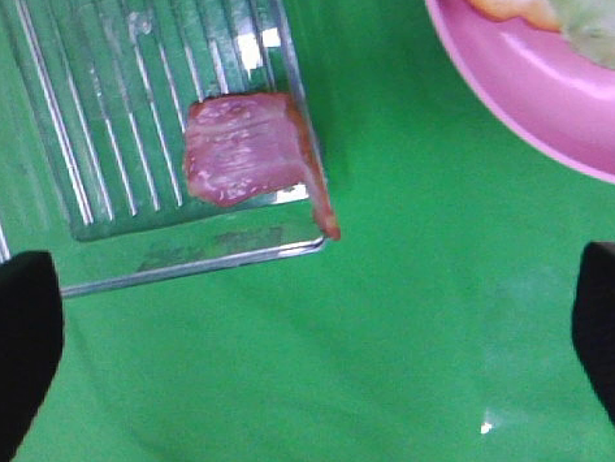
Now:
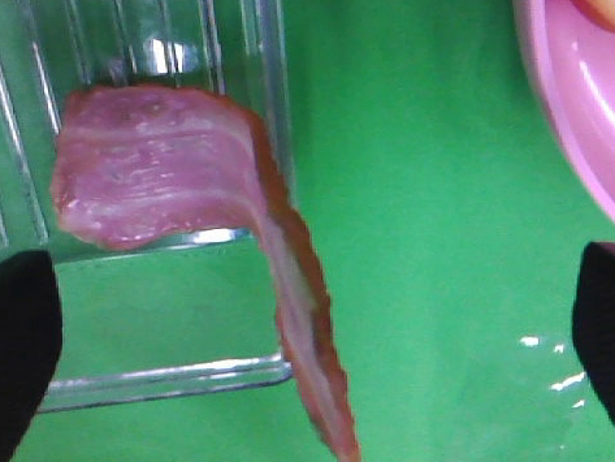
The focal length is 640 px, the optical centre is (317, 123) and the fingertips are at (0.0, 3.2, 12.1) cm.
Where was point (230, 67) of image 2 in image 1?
[279, 79]
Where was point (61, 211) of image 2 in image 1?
[190, 181]
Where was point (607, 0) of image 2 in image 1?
[486, 2]
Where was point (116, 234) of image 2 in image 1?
[223, 195]
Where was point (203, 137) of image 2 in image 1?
[267, 124]
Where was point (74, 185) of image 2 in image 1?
[196, 164]
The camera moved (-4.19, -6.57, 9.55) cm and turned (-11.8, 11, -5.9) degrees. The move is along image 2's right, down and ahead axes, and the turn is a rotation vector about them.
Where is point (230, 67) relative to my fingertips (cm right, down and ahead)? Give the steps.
In image 1: (279, 79)
Lens distortion: small
With the camera's turn undone = (279, 79) rotated by (11.8, -11, 5.9) degrees = (161, -72)
Shift in y = -72 - 67 = -139 px
Pixels from centre = -72 - 123 = -195 px
Depth = (focal length · move down - pixels from centre · move ahead) / shift = (640 · (-6.57) - (-195) · 9.55) / (-139) = (-4204.8 - (-1862.25)) / (-139) = -2342.55 / (-139) = 16.9 cm
Right of the camera = (x - centre x) · depth / focal length = (230 - 317) · 16.9 / 640 = -2.3 cm
Down from the camera = (y - centre y) · depth / focal length = (67 - 123) · 16.9 / 640 = -1.5 cm
Offset = (right, down, depth) - fingertips = (-2.3, -1.5, 16.9) - (0.0, 3.2, 12.1) = (-2.3, -4.7, 4.8) cm
Between the fingers? no
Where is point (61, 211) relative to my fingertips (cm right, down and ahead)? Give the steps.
In image 1: (190, 181)
Lens distortion: small
With the camera's turn undone = (190, 181) rotated by (11.8, -11, 5.9) degrees = (56, 27)
Shift in y = 27 - 211 = -184 px
Pixels from centre = 27 - 123 = -96 px
Depth = (focal length · move down - pixels from centre · move ahead) / shift = (640 · (-6.57) - (-96) · 9.55) / (-184) = (-4204.8 - (-916.8)) / (-184) = -3288 / (-184) = 17.9 cm
Right of the camera = (x - centre x) · depth / focal length = (61 - 317) · 17.9 / 640 = -7.2 cm
Down from the camera = (y - centre y) · depth / focal length = (211 - 123) · 17.9 / 640 = 2.5 cm
Offset = (right, down, depth) - fingertips = (-7.2, 2.5, 17.9) - (0.0, 3.2, 12.1) = (-7.2, -0.7, 5.8) cm
Between the fingers? no
